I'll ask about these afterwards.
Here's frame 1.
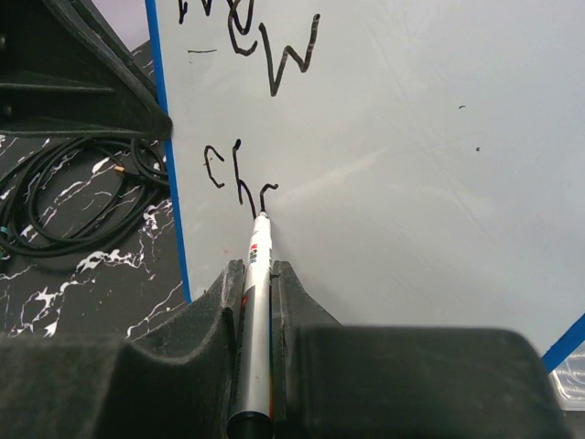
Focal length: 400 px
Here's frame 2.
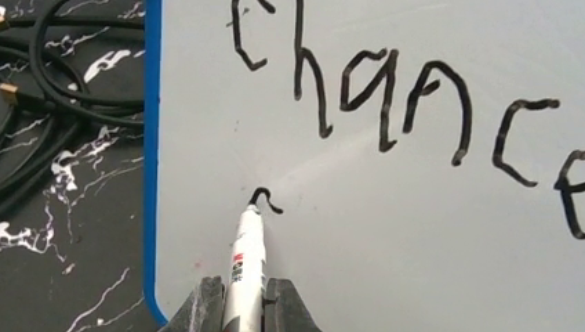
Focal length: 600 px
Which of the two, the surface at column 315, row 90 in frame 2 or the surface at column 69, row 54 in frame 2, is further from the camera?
the surface at column 69, row 54 in frame 2
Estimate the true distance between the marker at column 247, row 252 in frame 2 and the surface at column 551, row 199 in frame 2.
7.8 centimeters
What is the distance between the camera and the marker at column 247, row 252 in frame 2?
15.9 centimeters
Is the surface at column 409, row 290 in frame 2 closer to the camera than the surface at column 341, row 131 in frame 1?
nope
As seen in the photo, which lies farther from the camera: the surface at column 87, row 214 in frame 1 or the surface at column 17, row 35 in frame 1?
the surface at column 87, row 214 in frame 1
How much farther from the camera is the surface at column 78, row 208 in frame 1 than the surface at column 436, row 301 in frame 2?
23.0 centimeters
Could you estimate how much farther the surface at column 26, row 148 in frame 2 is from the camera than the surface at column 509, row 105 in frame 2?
21.9 centimeters
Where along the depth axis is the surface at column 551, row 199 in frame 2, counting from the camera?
15.0 centimeters
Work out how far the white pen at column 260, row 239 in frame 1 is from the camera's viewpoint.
16.5 centimeters
